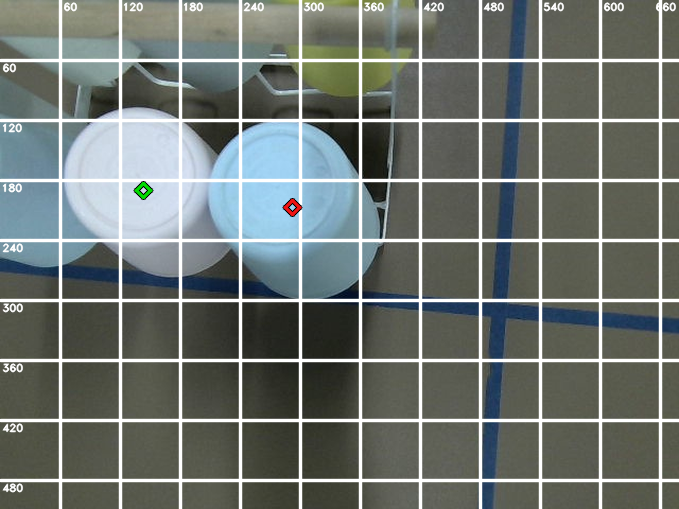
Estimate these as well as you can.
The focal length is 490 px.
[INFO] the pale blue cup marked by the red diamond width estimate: 5.6 centimeters
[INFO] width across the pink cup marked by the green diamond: 5.4 centimeters
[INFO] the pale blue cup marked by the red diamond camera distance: 18.5 centimeters
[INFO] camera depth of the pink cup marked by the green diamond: 19.2 centimeters
